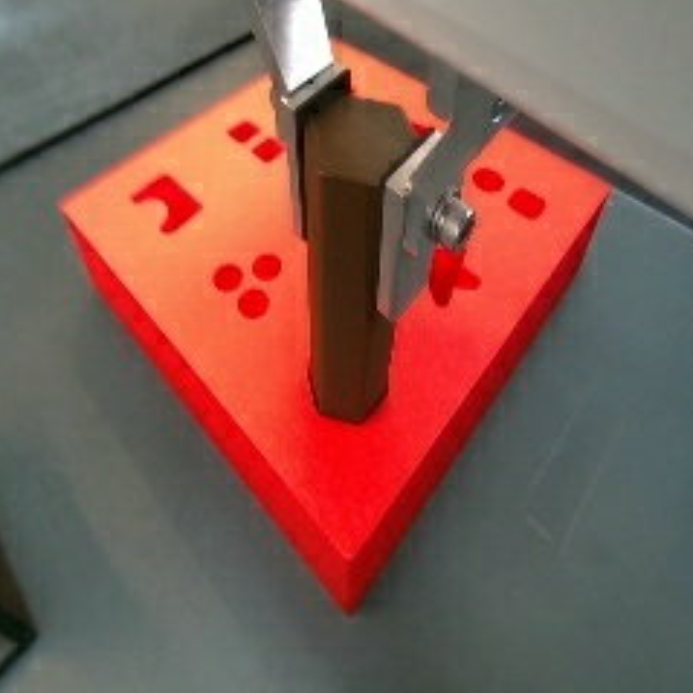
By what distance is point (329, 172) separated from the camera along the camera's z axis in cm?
11.6

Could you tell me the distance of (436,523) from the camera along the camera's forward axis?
0.707 feet

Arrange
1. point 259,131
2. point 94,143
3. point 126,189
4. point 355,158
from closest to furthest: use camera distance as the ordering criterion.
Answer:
point 355,158 → point 126,189 → point 259,131 → point 94,143

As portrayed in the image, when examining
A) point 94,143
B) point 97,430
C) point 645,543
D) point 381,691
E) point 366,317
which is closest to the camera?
point 366,317

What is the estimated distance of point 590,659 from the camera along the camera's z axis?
187 millimetres

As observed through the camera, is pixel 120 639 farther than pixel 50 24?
No

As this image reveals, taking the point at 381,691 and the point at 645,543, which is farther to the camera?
the point at 645,543

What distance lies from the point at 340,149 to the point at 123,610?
0.17 meters

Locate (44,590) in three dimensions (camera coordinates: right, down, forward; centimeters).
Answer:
(-13.5, 8.2, 19.7)

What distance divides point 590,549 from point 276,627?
0.14m

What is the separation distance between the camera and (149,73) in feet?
1.36

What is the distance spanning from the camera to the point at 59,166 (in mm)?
360

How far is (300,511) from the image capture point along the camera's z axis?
0.17m

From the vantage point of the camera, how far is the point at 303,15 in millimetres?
124

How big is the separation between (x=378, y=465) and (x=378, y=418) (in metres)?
0.02

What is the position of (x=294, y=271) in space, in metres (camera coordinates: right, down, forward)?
(-0.026, -0.029, 0.228)

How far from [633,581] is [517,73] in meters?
0.20

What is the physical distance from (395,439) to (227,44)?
0.41 meters

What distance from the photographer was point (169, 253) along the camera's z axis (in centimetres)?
23.4

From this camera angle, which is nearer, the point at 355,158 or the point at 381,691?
the point at 355,158

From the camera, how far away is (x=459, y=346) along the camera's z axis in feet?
0.67

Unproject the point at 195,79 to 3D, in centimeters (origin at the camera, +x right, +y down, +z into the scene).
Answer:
(-14.6, -19.4, 43.1)

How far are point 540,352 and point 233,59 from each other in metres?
0.37
